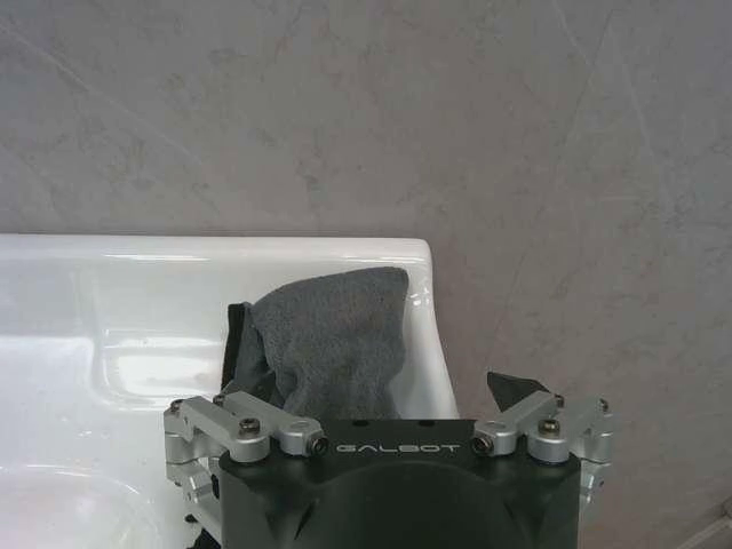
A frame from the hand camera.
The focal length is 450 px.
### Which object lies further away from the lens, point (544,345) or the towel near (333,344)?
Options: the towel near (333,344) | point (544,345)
point (544,345)

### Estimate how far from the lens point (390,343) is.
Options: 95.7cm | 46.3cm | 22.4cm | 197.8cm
22.4cm

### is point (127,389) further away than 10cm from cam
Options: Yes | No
Yes

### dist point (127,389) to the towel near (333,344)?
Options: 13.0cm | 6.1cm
13.0cm

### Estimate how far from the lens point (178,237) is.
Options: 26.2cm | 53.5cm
26.2cm

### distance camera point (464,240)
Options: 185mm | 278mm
278mm

